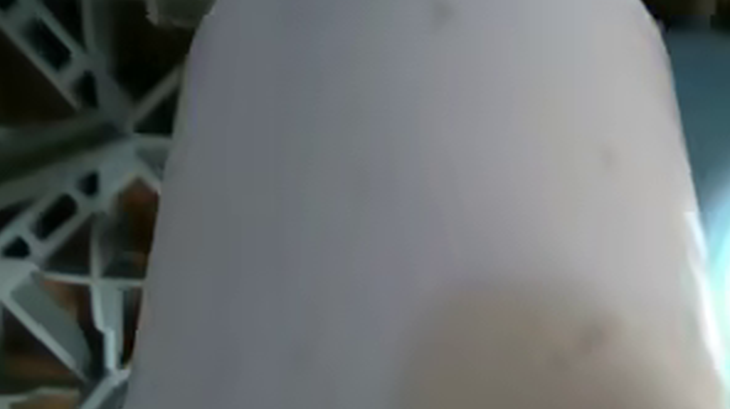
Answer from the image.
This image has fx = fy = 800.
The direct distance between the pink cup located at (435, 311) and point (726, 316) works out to 3.0 in.
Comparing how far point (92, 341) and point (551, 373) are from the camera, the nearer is point (551, 373).
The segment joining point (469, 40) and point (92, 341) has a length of 7.5 in.
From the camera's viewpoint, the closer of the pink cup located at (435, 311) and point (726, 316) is the pink cup located at (435, 311).
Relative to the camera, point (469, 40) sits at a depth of 3.3 in.
